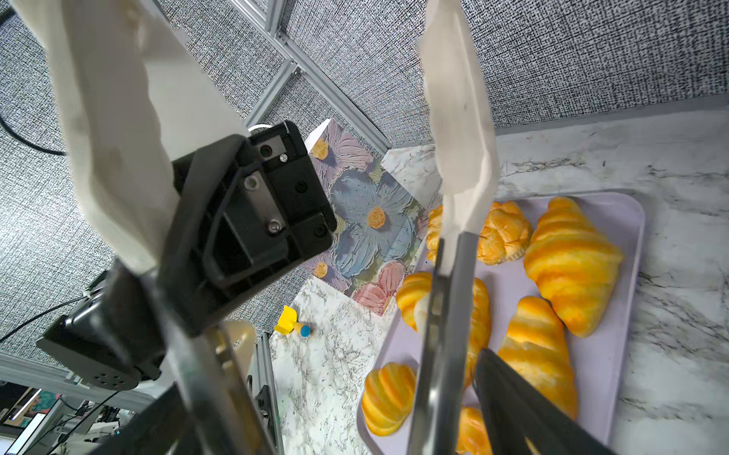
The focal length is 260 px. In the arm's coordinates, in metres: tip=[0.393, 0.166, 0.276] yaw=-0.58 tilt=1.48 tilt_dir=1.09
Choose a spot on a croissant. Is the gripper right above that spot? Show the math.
Croissant: pixel (573, 259)
Where the gripper would land: (350, 364)
Error right in the picture ≈ 0.096 m
Error up in the picture ≈ 0.131 m
Picture right, in the arm's axes = (cos(yaw), sin(yaw)) = (cos(-0.58), sin(-0.58)) = (0.836, -0.548)
Picture up, in the arm's axes = (-sin(yaw), cos(yaw)) = (0.548, 0.836)
Move = error right * picture right + error up * picture up = 0.096 * (0.836, -0.548) + 0.131 * (0.548, 0.836) = (0.152, 0.057) m
Target = tip + move = (0.393, 0.166) + (0.152, 0.057) = (0.545, 0.223) m
Length of the move = sqrt(0.152^2 + 0.057^2) = 0.162 m
Lined up (within 0.02 m)? 0.162 >= 0.02, so no
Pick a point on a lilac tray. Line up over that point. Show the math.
Lilac tray: pixel (613, 211)
Where the gripper would land: (350, 364)
Error right in the picture ≈ 0.160 m
Error up in the picture ≈ 0.184 m
Picture right, in the arm's axes = (cos(yaw), sin(yaw)) = (cos(-0.58), sin(-0.58)) = (0.836, -0.548)
Picture up, in the arm's axes = (-sin(yaw), cos(yaw)) = (0.548, 0.836)
Move = error right * picture right + error up * picture up = 0.160 * (0.836, -0.548) + 0.184 * (0.548, 0.836) = (0.235, 0.066) m
Target = tip + move = (0.393, 0.166) + (0.235, 0.066) = (0.628, 0.232) m
Length of the move = sqrt(0.235^2 + 0.066^2) = 0.244 m
Lined up to begin with (within 0.02 m)? 0.244 >= 0.02, so no
